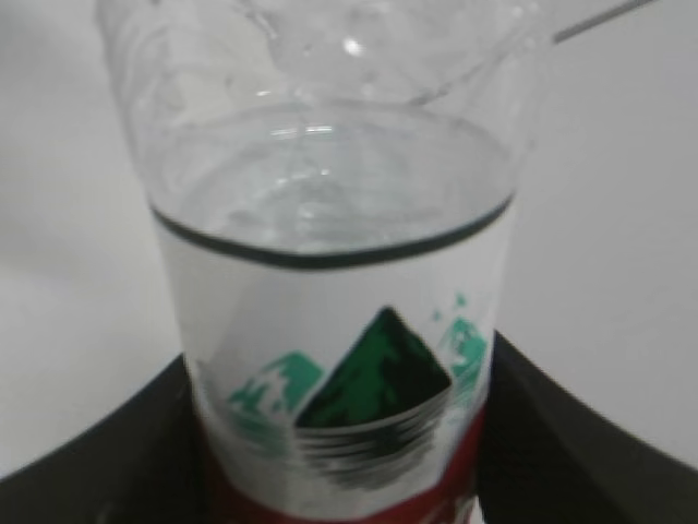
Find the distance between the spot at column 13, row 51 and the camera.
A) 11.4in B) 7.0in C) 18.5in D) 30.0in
A) 11.4in
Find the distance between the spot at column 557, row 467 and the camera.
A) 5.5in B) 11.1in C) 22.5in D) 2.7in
D) 2.7in
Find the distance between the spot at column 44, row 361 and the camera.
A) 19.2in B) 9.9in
B) 9.9in
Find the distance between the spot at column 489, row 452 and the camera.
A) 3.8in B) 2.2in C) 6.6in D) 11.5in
A) 3.8in
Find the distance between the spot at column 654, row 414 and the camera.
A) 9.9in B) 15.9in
A) 9.9in
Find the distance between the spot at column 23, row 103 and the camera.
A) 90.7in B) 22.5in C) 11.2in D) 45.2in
C) 11.2in
